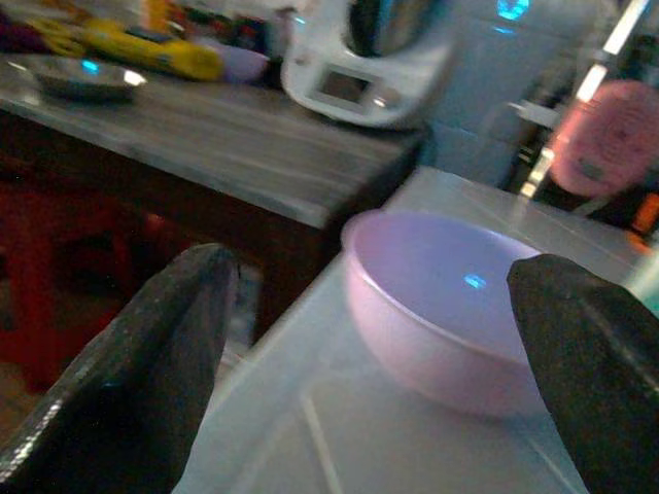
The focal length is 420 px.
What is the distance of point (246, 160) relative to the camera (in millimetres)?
479

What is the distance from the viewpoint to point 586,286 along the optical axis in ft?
0.250

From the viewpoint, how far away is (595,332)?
68mm

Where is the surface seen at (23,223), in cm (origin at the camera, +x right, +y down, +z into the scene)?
(-60.0, -3.4, 81.5)

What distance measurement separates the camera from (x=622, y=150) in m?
0.545

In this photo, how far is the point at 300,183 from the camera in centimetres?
45.0

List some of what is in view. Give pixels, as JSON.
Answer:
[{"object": "bowl", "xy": [443, 308]}]

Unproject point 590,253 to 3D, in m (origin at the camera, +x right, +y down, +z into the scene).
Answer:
(0.310, 0.015, 0.490)

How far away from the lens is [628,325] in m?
0.066

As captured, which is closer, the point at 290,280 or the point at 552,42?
the point at 290,280

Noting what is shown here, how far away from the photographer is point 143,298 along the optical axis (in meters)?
0.070

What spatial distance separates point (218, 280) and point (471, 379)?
11.5 centimetres

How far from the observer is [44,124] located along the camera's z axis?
0.485 m

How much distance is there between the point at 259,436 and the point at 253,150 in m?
0.400

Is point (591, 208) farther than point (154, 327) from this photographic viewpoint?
Yes

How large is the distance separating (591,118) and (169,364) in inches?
24.21

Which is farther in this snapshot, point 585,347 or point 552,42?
point 552,42

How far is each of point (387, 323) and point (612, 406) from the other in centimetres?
11.0
